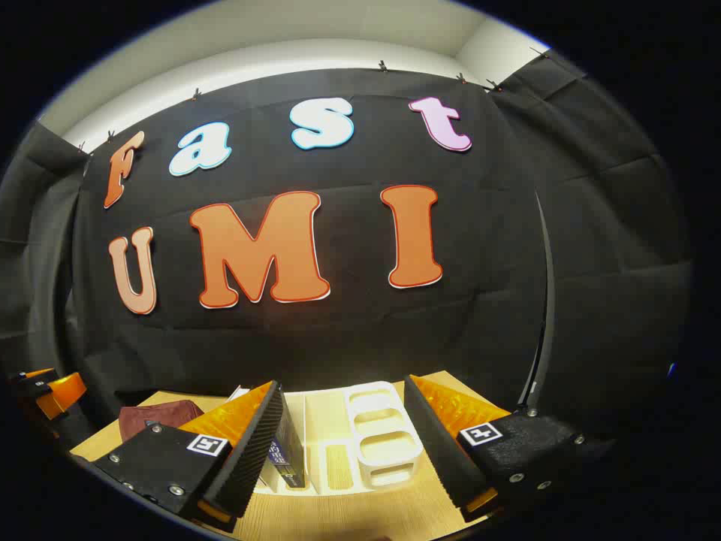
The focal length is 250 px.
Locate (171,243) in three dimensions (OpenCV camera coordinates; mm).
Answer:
(-591, -105, 585)

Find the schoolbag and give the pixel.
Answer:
[157,417]

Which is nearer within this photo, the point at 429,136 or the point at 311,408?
the point at 311,408

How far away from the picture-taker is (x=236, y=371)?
2.064 feet

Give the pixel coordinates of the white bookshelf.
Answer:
(378, 436)

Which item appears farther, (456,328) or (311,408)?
(456,328)

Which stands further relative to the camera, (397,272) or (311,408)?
(397,272)

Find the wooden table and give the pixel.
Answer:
(345, 515)

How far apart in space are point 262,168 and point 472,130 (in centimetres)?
76.7

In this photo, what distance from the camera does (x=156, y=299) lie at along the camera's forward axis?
0.58 metres

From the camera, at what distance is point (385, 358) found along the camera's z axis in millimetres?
703

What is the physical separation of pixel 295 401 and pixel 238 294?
0.39 metres

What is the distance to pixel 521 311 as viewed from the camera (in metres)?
0.68

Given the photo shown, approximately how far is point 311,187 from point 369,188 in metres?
0.17

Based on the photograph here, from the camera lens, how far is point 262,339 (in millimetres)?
636

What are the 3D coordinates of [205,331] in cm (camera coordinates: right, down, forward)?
(-47.3, 21.5, 60.8)

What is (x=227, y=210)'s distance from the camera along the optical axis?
1.988ft

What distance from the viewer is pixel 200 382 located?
0.61 meters

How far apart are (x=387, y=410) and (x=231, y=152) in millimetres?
894

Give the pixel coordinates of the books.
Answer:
(288, 454)

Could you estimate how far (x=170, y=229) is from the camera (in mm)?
584
